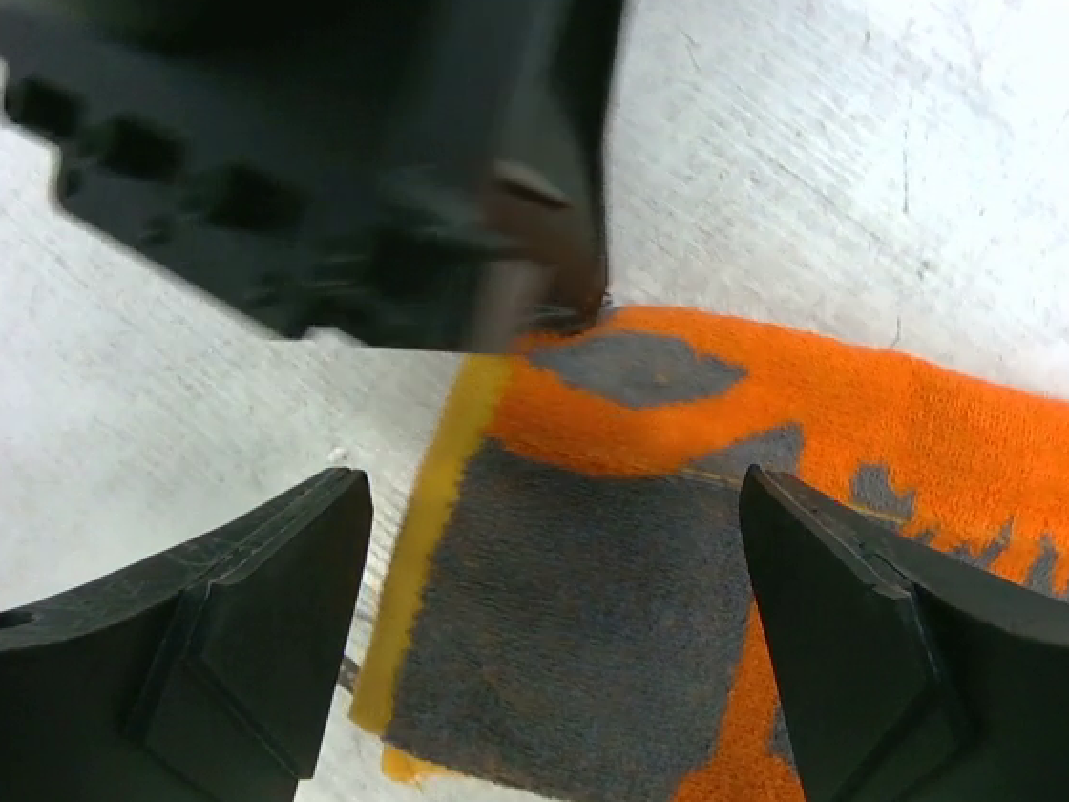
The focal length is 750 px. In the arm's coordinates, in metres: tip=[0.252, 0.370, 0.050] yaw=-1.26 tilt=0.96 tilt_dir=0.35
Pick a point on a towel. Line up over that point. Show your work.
Towel: at (569, 650)
Going straight down, the gripper lands at: (548, 471)
Error right in the picture ~ 0.005 m
Error up in the picture ~ -0.043 m
Picture right, in the arm's axes = (cos(yaw), sin(yaw)) = (cos(-1.26), sin(-1.26)) = (0.306, -0.952)
Picture up, in the arm's axes = (-sin(yaw), cos(yaw)) = (0.952, 0.306)
Move = error right * picture right + error up * picture up = 0.005 * (0.306, -0.952) + (-0.043) * (0.952, 0.306) = (-0.039, -0.018) m
New position = tip + move = (0.252, 0.370) + (-0.039, -0.018) = (0.213, 0.352) m
Distance to move = sqrt((-0.039)**2 + (-0.018)**2) = 0.043 m
Lined up before moving (within 0.02 m)? 0.043 >= 0.02, so no
